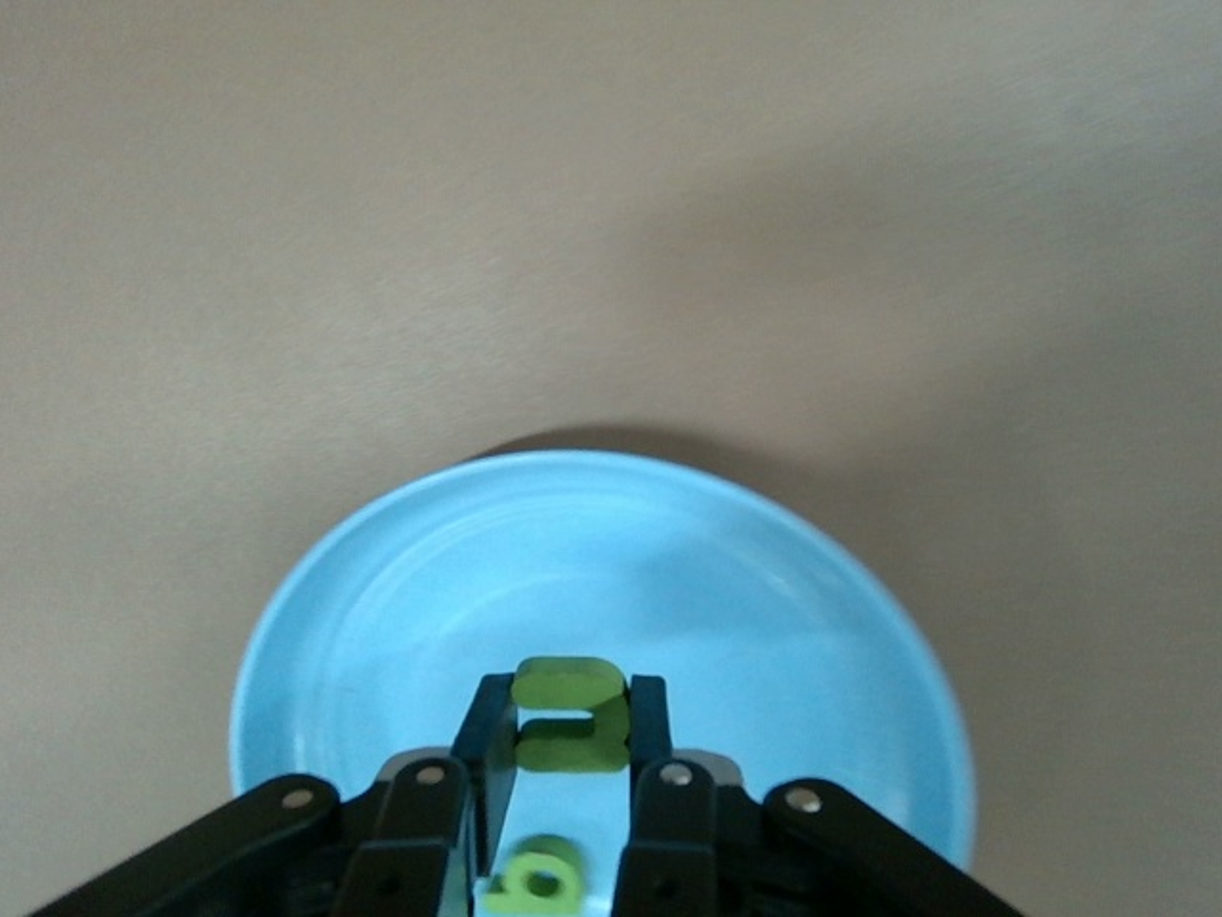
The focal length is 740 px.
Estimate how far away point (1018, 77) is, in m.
0.174
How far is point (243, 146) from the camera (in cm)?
19.7
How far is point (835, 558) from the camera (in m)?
0.175
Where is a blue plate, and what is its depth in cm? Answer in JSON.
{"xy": [646, 564], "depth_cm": 20.4}
